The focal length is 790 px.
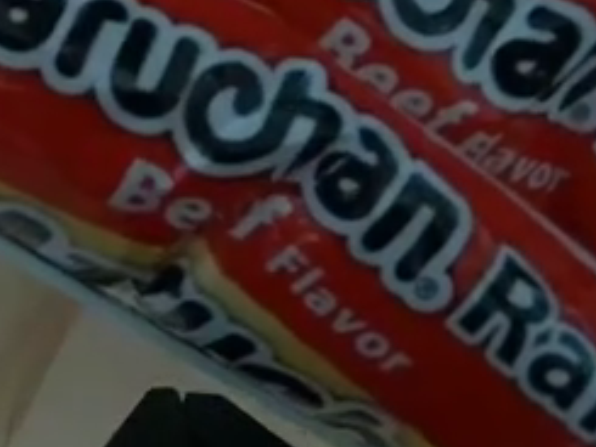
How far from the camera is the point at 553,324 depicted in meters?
0.09

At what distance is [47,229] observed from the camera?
7.3cm

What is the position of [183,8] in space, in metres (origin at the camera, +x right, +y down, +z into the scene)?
(-0.010, -0.019, 0.071)

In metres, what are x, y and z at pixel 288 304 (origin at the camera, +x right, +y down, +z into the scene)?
(-0.001, 0.008, 0.078)

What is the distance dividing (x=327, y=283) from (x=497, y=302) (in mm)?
17

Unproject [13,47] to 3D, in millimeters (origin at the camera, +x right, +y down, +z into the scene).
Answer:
(-25, -16, 67)

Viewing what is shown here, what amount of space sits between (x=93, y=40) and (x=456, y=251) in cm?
4.0

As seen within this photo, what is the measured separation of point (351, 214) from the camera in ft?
0.25

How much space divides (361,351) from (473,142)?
2.4 cm

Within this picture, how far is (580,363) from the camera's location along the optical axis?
0.09 m

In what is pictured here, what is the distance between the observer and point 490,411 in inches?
3.34

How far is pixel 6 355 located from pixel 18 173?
10.3cm

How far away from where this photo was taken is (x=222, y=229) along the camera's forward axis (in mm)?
75

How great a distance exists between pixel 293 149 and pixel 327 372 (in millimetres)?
23

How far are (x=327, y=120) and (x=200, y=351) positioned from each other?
0.03m

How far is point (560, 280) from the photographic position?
86 millimetres

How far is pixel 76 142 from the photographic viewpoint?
70 millimetres

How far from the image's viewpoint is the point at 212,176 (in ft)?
0.24
